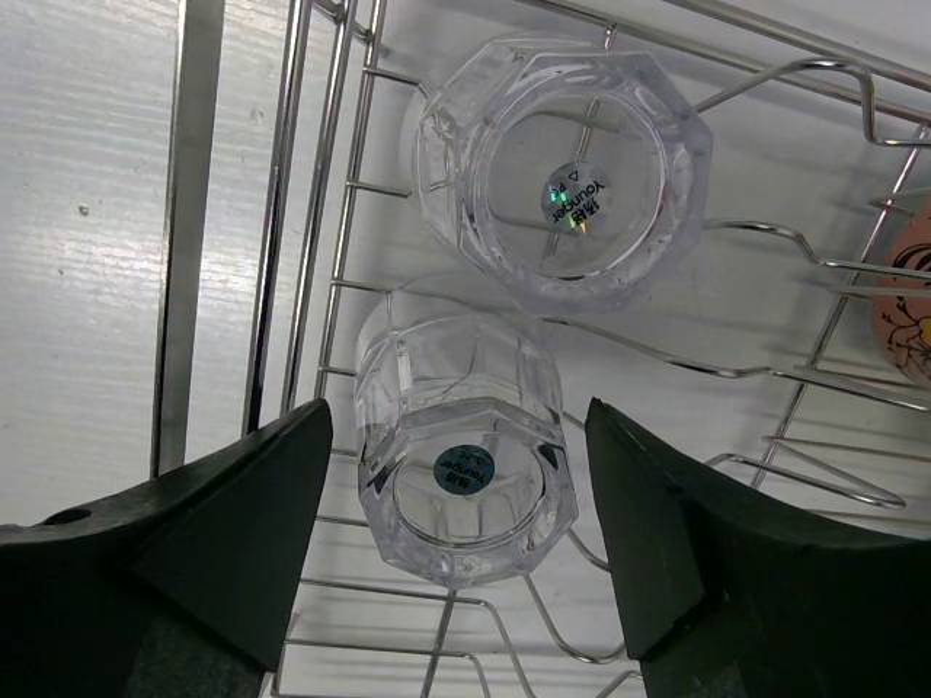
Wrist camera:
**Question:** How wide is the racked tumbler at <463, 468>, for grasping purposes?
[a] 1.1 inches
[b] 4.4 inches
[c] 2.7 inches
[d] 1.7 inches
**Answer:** d

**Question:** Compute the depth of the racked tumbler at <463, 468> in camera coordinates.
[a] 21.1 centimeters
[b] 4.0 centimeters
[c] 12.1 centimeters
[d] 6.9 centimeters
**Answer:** c

